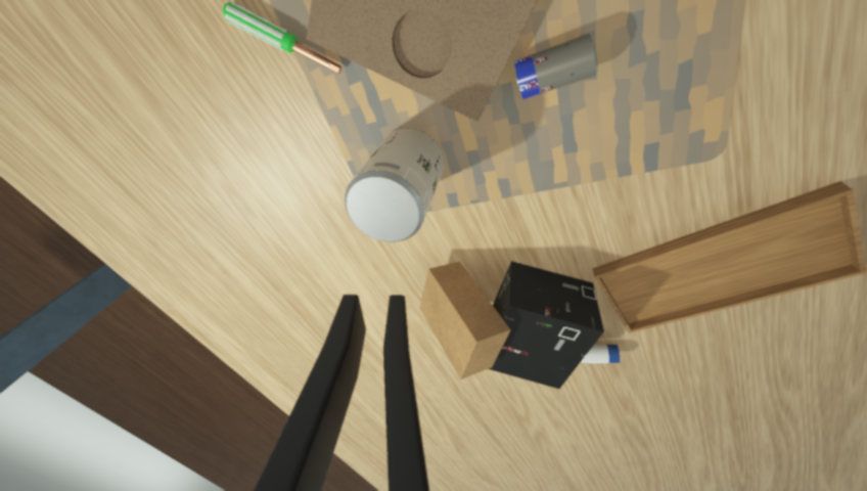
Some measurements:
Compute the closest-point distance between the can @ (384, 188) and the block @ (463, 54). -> 4.0 cm
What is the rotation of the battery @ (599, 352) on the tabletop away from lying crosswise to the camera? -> 14 deg
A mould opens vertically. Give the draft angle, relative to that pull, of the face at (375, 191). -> 90 deg
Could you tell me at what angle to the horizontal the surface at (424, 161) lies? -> 90 deg
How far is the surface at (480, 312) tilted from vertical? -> 0 deg
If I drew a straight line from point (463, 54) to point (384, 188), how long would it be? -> 13.4 cm
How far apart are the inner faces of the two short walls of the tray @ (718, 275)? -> 22.2 cm
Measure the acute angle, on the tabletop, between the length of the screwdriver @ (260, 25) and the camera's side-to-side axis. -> 24 deg
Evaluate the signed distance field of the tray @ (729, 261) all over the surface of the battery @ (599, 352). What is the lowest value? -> 3.5 cm
